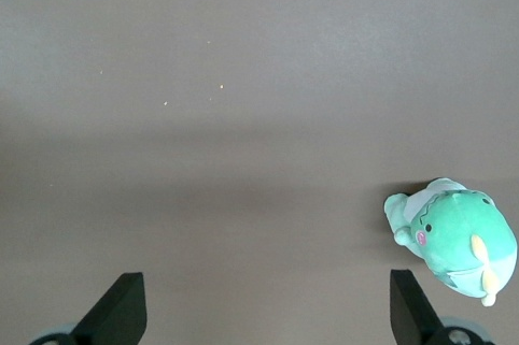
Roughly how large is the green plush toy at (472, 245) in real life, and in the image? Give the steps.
Physical size: about 15.1 cm
Edges: (414, 194), (509, 277)
Size in the image = sqrt((509 - 414)^2 + (277 - 194)^2) = 126 px
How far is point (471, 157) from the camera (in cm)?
58.7
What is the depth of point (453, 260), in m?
0.419
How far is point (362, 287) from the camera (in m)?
0.613
